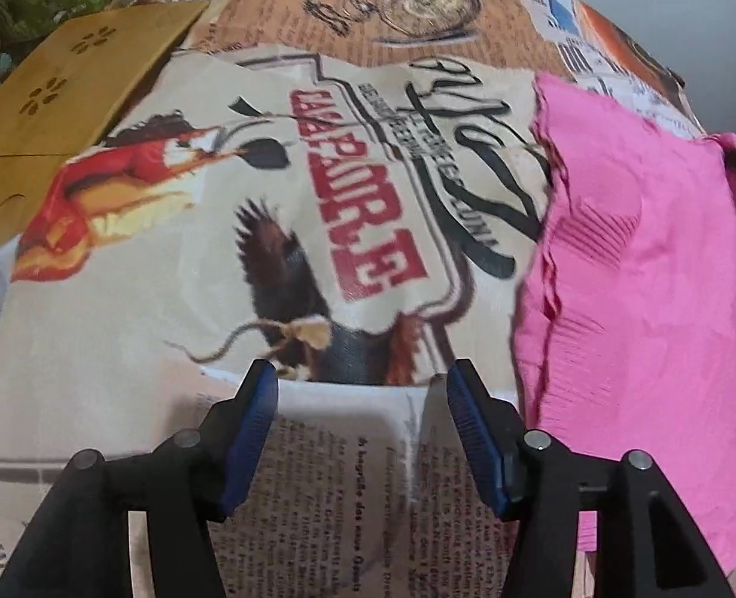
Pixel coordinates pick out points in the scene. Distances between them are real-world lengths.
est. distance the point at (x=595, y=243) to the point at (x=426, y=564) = 6.4 in
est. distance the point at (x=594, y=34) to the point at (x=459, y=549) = 26.4 in
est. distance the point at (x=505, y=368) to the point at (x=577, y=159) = 5.4 in
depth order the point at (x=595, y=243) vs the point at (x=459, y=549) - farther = the point at (x=595, y=243)
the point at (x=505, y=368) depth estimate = 5.6 in
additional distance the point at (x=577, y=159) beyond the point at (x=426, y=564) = 3.0 in
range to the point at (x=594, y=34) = 15.4 in
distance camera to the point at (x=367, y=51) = 13.0 in
